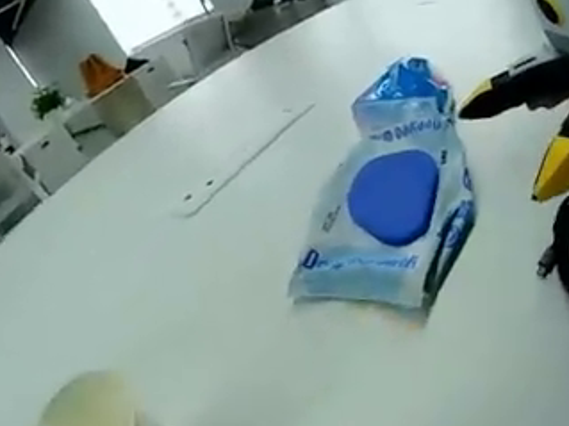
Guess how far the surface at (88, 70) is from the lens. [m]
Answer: 3.21 meters
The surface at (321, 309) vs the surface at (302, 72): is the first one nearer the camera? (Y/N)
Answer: Y
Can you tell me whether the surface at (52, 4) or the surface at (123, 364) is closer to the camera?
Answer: the surface at (123, 364)
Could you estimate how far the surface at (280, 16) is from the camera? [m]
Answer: 2.40 meters
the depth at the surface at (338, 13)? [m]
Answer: 1.33 meters
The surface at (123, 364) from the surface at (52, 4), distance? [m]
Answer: 5.82 meters
